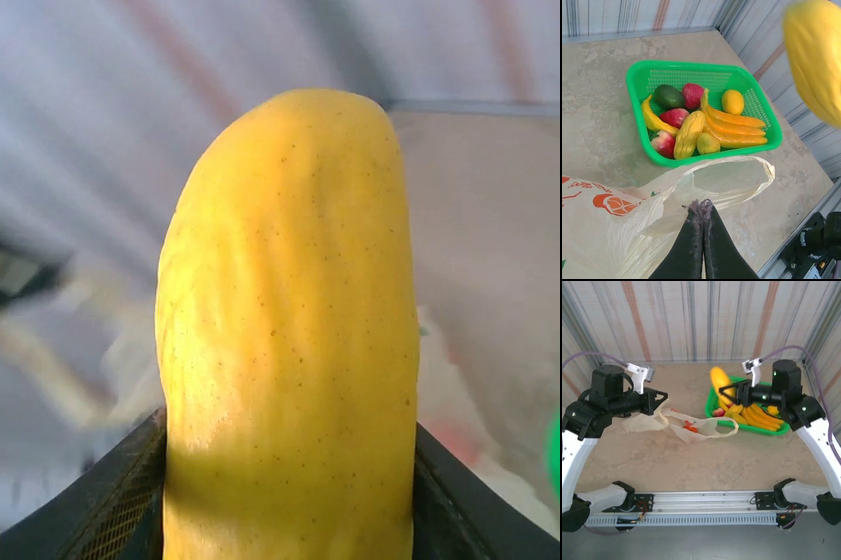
<question>Are the camera and the long smooth yellow toy fruit near (287, 338) separated by more than 6 inches? Yes or no?</question>
<answer>no</answer>
<question>For this image, determine the depth of pixel (332, 191). Measure in inches.</question>
<answer>Approximately 3.2 inches.</answer>
<question>depth of pixel (276, 433)
Measure in inches.</question>
<answer>2.9 inches.</answer>
<question>How far back is pixel (33, 438) relative to pixel (530, 168), as seen by the camera, in inches?</question>
<answer>About 8.1 inches further away.</answer>
<question>How far is pixel (107, 268) from where the picture was taken, in inches?</question>
<answer>Its depth is about 30.1 inches.</answer>
<question>Pixel (530, 168) and the long smooth yellow toy fruit near (287, 338): distance, in inches?</question>
<answer>About 24.5 inches apart.</answer>
